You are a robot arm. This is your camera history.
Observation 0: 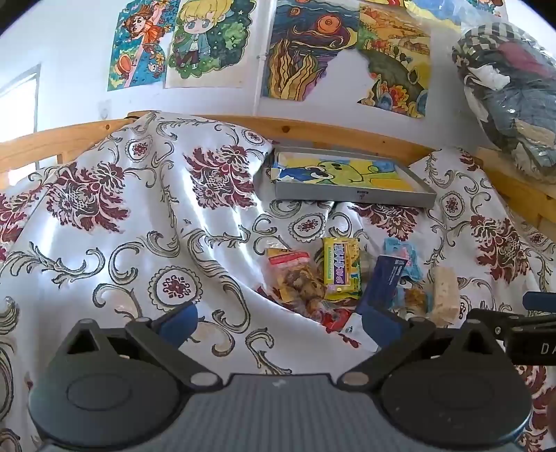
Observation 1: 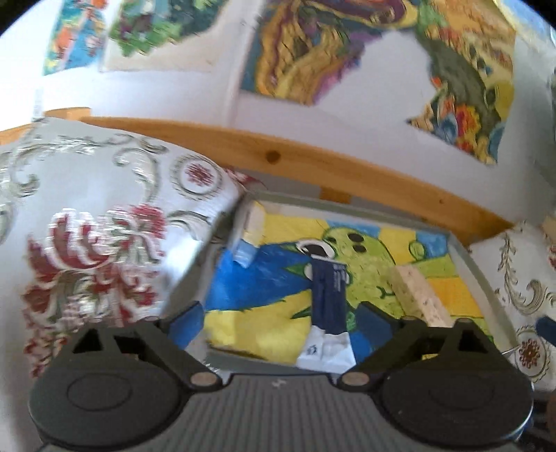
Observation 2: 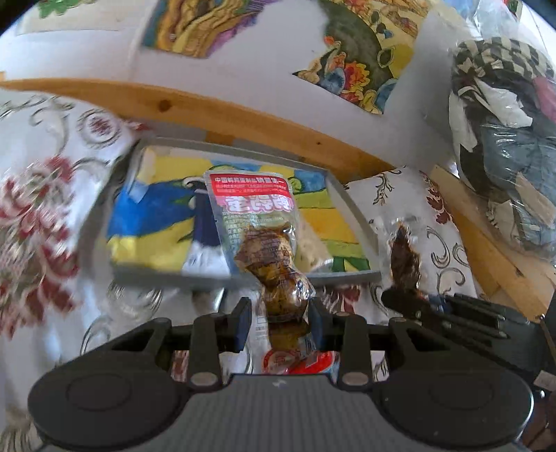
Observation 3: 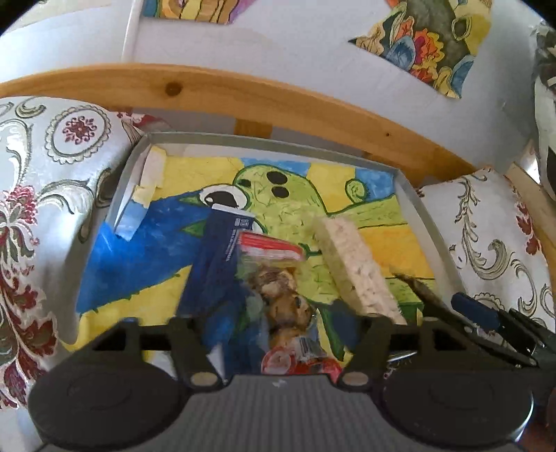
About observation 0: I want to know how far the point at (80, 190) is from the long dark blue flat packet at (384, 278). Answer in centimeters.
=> 44.9
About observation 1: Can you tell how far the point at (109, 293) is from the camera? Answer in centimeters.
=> 17.9
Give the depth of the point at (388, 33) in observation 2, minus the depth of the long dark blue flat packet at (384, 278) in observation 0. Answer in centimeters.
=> 7.5
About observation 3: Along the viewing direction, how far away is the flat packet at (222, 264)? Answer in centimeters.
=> 21.6
